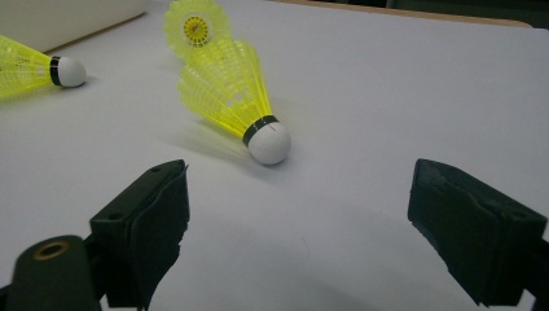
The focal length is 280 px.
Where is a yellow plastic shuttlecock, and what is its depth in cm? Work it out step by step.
Location: (222, 86)
Opposite edges: (193, 58), (282, 125)
Span in the image = √((282 − 193)² + (125 − 58)²) = 111 px
Real span ≈ 7.0 cm
Distance from the camera = focal length × real span / span in the image = 280 × 7.0 / 111 = 17.7 cm
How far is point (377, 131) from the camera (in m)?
0.20
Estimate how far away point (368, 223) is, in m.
0.15
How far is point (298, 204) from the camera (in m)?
0.16
